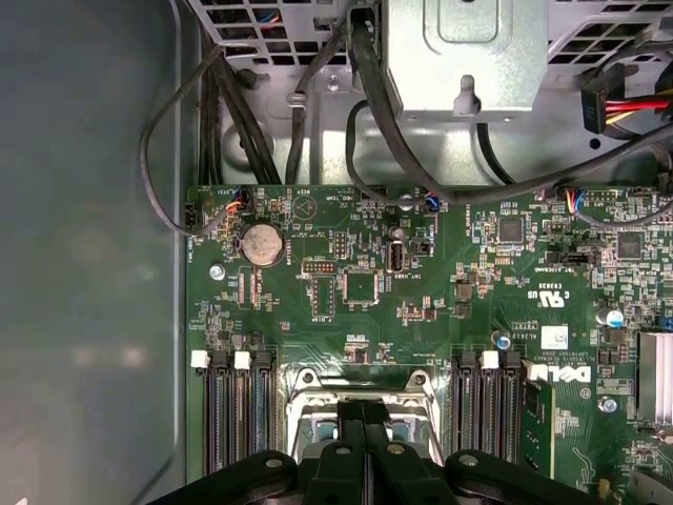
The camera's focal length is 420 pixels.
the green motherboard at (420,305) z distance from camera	207 millimeters
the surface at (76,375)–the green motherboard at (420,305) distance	146 millimeters
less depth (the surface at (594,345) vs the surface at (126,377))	The surface at (126,377)
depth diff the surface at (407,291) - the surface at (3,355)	103 millimeters
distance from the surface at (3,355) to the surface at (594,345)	235 millimeters
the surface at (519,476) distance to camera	97 millimeters
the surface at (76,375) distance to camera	132 millimeters
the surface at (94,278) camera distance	141 millimeters
